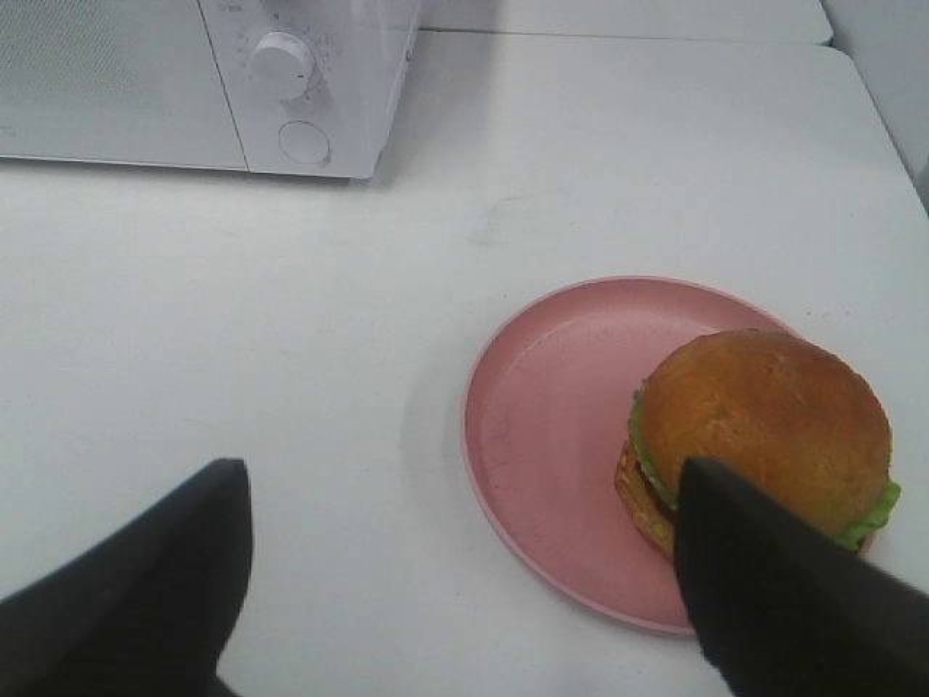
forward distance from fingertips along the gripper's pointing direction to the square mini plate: not in this picture
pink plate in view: yes
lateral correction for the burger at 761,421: right
